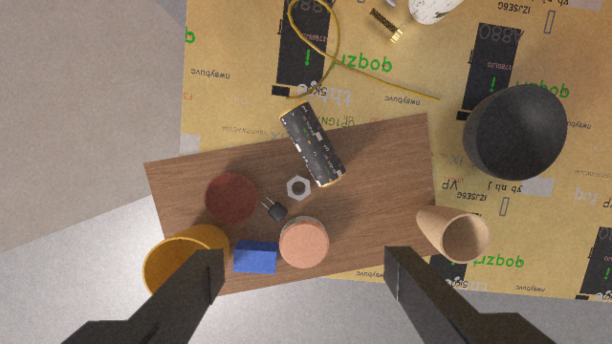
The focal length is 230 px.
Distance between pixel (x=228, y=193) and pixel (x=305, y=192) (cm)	13.5
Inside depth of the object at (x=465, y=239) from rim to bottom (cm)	8.4
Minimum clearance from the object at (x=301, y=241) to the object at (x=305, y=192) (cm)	3.2
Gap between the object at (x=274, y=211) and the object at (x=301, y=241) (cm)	1.5
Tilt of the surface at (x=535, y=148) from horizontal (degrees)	67
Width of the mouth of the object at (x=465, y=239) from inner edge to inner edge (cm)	7.0
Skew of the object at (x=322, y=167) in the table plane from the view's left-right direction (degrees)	60
